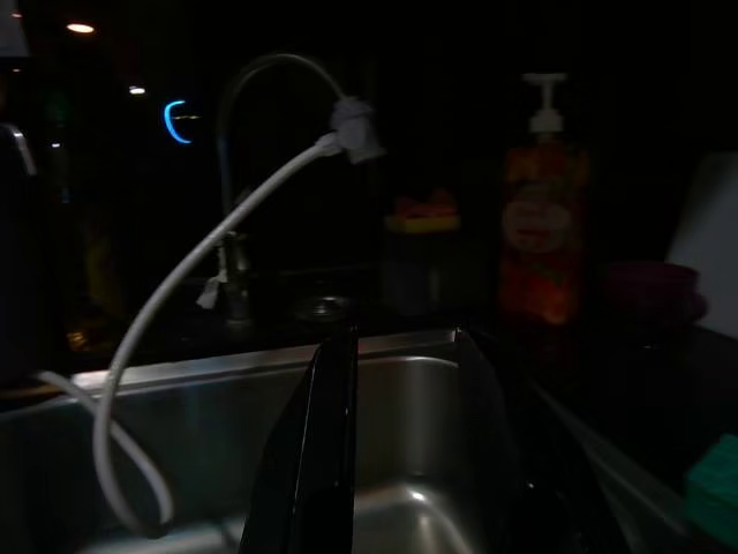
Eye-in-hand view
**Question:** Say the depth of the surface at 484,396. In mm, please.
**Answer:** roughly 87 mm

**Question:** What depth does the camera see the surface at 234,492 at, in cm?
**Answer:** roughly 48.0 cm

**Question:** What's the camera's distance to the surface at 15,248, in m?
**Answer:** roughly 0.418 m

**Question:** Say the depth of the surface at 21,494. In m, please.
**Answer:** roughly 0.418 m

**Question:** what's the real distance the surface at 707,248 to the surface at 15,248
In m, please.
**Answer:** roughly 0.690 m

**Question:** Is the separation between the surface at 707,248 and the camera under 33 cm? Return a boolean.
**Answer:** false

